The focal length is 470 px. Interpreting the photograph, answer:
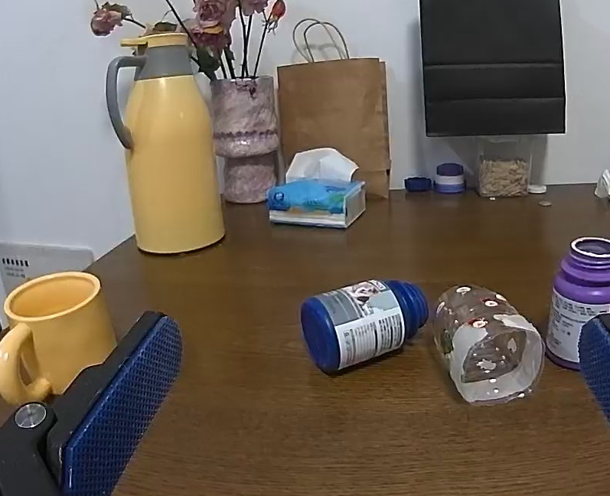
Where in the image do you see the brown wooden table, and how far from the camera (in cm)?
(383,442), 29.7 cm

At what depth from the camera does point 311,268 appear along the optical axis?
0.59m

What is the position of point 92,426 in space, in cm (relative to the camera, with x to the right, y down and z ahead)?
(-4.1, 3.5, 7.9)

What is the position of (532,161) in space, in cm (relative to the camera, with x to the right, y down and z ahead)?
(45.8, -16.9, 86.3)

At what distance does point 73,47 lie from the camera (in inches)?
38.06

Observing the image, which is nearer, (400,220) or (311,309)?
(311,309)

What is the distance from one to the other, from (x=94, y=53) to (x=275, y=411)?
0.96 metres

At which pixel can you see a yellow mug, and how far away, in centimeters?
[53,335], 33.7 centimeters

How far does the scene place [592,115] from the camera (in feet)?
2.63

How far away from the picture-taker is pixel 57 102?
102.3 cm

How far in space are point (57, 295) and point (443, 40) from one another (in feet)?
2.26

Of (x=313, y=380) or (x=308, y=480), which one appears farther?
(x=313, y=380)

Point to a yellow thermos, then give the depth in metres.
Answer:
[172, 151], 0.619 metres

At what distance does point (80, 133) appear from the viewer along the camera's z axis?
1.04 m

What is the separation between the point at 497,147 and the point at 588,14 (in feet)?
1.16

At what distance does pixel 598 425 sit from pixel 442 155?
27.97 inches

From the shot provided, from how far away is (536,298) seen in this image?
0.45 meters

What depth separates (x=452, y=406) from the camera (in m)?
0.32

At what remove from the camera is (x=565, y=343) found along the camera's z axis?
327mm

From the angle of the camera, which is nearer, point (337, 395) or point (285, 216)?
point (337, 395)

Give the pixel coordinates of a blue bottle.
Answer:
[365,324]
